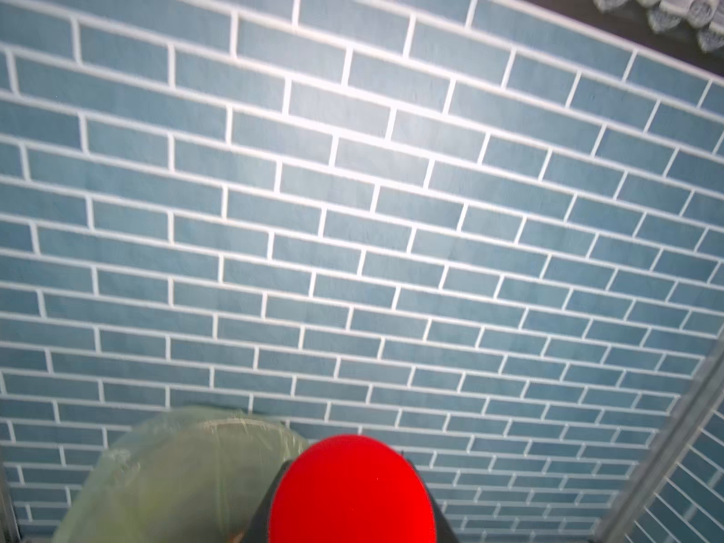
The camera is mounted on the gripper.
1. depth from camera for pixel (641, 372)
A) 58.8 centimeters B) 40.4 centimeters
A
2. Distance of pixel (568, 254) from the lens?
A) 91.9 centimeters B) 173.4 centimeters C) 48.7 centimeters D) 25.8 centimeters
C
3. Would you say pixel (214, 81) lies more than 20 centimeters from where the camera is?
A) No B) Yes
B
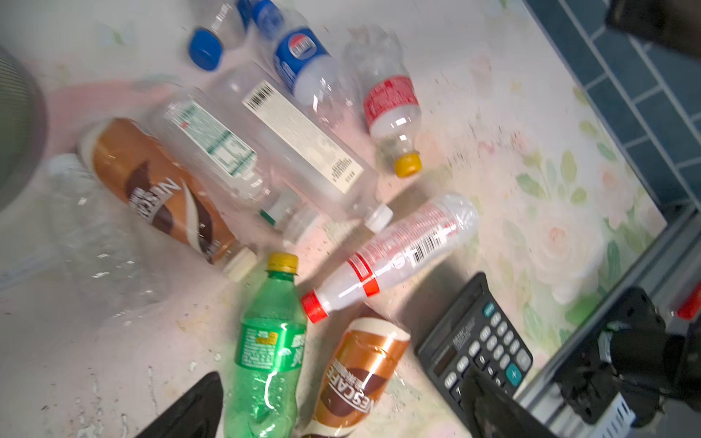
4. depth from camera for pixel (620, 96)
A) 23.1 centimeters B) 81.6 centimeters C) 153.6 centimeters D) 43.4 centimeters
D
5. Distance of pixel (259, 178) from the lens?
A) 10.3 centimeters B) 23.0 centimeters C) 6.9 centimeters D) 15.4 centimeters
B
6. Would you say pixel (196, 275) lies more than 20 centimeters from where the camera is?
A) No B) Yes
B
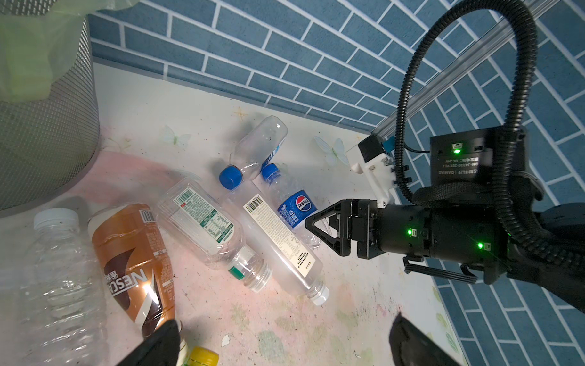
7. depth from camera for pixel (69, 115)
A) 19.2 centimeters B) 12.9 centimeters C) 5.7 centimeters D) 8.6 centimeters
A
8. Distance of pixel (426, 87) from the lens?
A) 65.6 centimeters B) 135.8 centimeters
A
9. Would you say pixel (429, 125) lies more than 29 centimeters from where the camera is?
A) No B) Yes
B
